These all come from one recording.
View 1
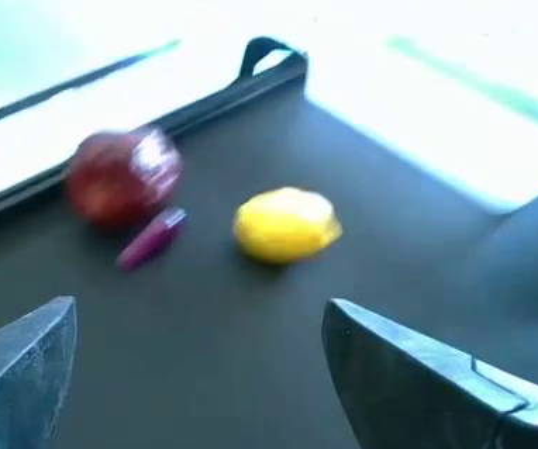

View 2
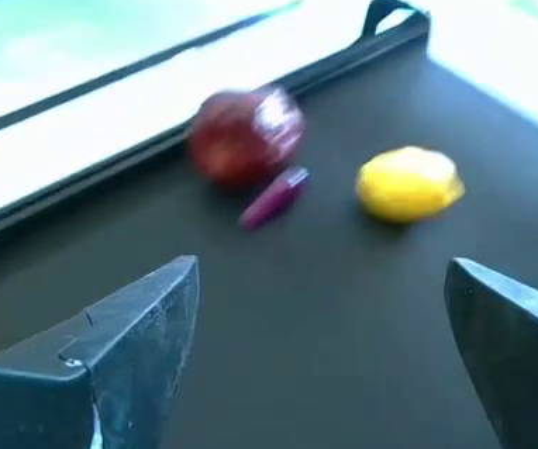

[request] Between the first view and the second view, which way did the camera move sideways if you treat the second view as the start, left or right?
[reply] right
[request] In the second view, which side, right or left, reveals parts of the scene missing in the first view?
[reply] left
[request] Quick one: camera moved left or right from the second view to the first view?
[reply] right
